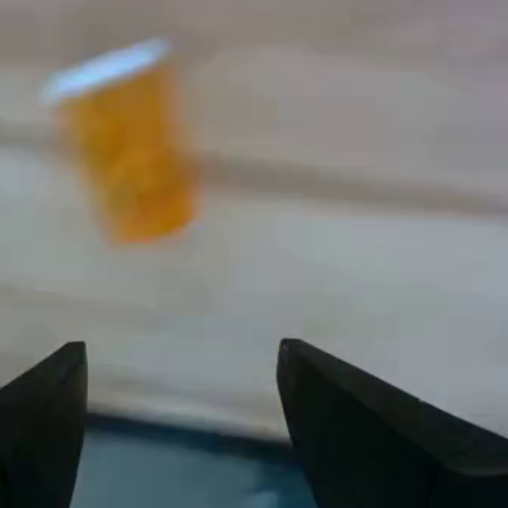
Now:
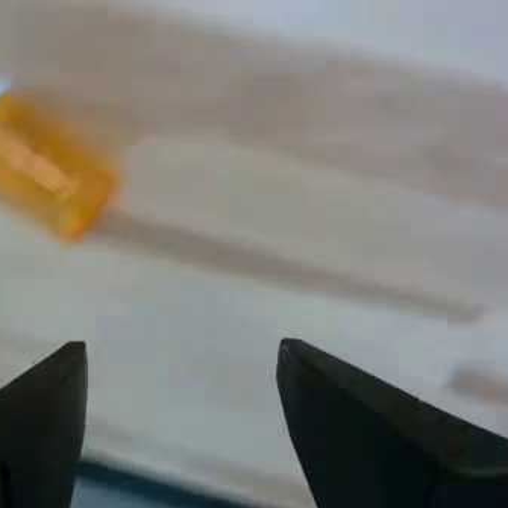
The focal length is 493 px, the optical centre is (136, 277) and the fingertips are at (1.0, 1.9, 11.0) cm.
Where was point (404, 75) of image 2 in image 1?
out of view
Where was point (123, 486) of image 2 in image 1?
[164, 438]
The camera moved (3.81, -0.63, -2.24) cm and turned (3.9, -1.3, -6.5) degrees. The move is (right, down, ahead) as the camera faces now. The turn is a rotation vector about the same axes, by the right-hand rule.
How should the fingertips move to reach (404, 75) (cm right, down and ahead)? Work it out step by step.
In image 1: out of view, so can't triangulate
Depth by eye ≈ 20.0 cm
Right of the camera ≈ 11.0 cm
Down from the camera ≈ -8.3 cm
Offset = (right, down, depth) - fingertips = (11.0, -8.3, 20.0) - (1.0, 1.9, 11.0) = (10.0, -10.2, 9.0) cm
Would the fingertips close on that exact spot? no
